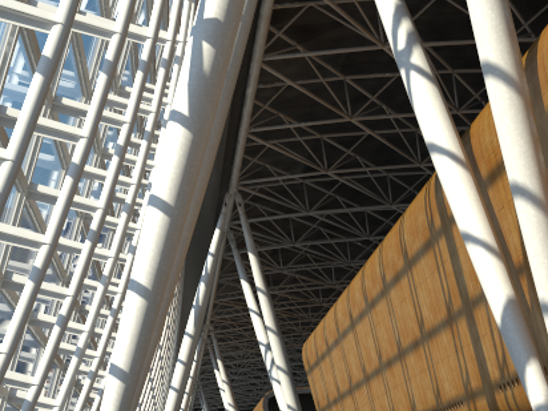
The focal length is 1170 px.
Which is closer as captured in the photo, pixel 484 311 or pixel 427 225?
pixel 484 311

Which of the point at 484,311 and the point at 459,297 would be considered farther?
the point at 459,297

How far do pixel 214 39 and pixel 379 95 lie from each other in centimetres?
3088

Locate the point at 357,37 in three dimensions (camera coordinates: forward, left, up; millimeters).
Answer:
(40584, -2845, 5559)

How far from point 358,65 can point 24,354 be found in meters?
27.2

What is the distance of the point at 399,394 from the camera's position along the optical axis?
2983 cm

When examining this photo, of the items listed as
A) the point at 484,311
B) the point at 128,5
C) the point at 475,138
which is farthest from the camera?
the point at 484,311

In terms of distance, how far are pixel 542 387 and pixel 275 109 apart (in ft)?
97.1

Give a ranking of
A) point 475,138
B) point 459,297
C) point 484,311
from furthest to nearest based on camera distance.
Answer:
point 459,297, point 484,311, point 475,138

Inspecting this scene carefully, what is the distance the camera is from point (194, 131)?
1589 cm

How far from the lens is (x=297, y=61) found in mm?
41957

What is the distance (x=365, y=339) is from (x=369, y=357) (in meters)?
0.50

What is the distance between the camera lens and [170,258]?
626 inches

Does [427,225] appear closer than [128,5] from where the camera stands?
No

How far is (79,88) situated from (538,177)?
6.47 meters

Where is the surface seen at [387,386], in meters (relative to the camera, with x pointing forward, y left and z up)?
(31.06, -3.01, -4.81)

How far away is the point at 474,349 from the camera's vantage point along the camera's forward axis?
22.4 meters

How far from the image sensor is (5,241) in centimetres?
1167

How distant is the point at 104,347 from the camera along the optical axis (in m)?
19.5

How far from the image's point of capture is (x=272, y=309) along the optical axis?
4813 centimetres

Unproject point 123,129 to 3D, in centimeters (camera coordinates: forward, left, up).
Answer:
(1483, 179, 88)

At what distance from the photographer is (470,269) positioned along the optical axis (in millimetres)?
21528

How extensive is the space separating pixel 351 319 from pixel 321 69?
12216 mm
